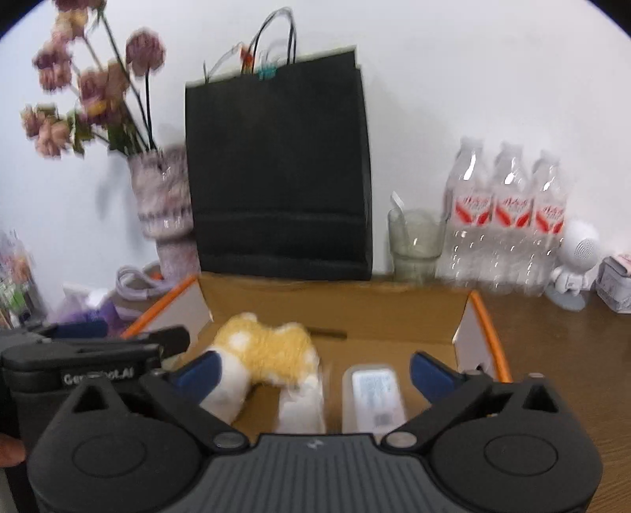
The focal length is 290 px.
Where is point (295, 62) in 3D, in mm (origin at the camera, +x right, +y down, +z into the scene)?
(-25, -266, 277)

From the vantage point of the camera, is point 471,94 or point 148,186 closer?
point 471,94

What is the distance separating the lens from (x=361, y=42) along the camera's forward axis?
317mm

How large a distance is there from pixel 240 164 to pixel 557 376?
468 mm

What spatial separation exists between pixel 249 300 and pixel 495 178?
0.369 meters

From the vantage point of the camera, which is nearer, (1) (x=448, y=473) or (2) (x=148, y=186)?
(1) (x=448, y=473)

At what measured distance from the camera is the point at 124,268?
497 mm

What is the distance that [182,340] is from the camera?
0.172 m

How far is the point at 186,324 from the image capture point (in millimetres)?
328

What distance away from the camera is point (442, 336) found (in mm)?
306

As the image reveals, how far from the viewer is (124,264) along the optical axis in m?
0.687

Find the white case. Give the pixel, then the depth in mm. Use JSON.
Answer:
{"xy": [373, 394], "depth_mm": 181}

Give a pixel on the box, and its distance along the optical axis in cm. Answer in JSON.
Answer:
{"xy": [465, 339], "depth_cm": 27.0}

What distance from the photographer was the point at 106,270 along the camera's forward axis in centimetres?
72.9

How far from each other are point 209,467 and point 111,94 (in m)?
0.444

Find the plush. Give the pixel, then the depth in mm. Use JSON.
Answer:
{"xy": [268, 351], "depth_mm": 254}

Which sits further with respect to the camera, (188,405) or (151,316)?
(151,316)

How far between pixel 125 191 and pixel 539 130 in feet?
2.749

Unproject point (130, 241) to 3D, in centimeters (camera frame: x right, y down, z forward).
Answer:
(-47.8, -11.1, 63.9)

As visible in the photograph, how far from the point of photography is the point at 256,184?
0.359 metres
